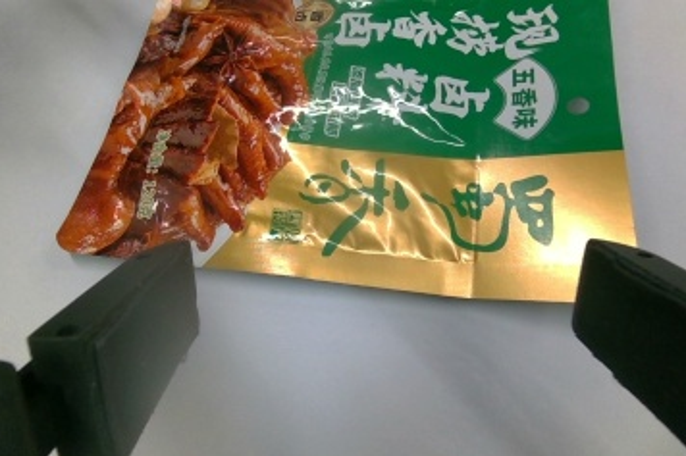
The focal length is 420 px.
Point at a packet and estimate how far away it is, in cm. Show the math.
Location: (370, 143)
Endpoints: (101, 151), (623, 151)
Apparent size = 623 - 101 = 522 px
True size ≈ 22.5 cm
Distance from the camera = focal length * true size / apparent size = 420 * 22.5 / 522 = 18.1 cm
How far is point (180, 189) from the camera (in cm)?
18.1
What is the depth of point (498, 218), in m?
0.159
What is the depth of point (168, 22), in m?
0.228
